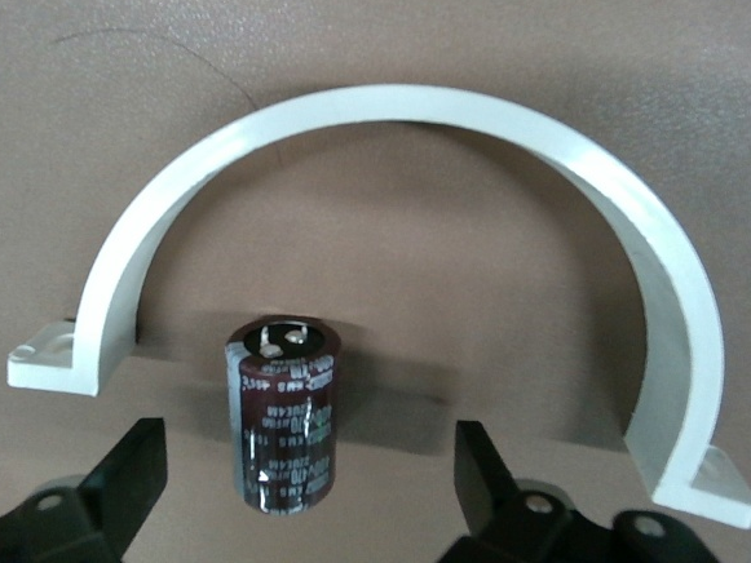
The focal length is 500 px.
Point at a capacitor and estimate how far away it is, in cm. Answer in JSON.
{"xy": [281, 357], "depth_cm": 12.7}
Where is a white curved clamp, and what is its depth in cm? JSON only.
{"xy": [689, 475], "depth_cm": 12.5}
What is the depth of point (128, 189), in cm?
13.7
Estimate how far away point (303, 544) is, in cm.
17.6
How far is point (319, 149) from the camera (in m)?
0.13
